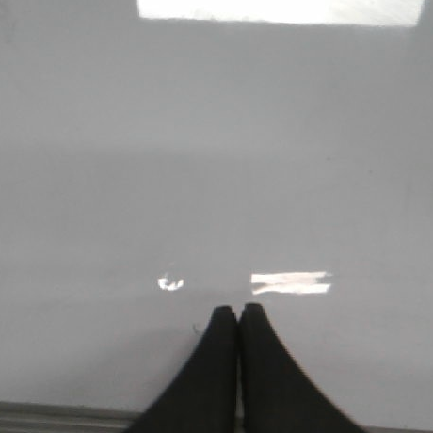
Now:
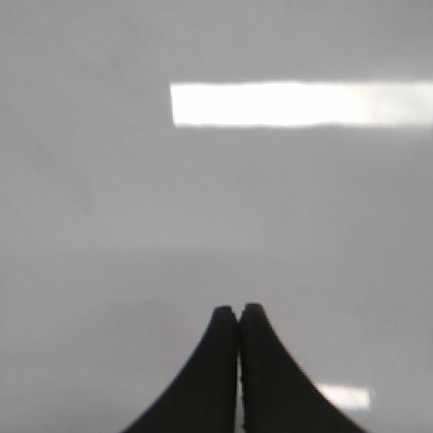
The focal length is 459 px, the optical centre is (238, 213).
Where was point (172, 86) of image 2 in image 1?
out of view
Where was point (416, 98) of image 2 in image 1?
out of view
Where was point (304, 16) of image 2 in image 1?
out of view
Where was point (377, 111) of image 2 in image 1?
out of view
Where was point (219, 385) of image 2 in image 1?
on the gripper
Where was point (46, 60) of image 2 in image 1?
out of view
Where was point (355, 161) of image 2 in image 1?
out of view
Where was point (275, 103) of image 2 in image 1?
out of view
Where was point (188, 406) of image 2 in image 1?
on the gripper
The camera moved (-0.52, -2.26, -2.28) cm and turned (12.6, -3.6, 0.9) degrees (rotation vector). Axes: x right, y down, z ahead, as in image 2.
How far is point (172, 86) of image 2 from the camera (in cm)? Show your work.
Match in image 1: out of view, so can't triangulate
Depth by eye ~ 20.6 cm
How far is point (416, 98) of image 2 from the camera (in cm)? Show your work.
Match in image 1: out of view, so can't triangulate
Depth by eye ~ 20.1 cm
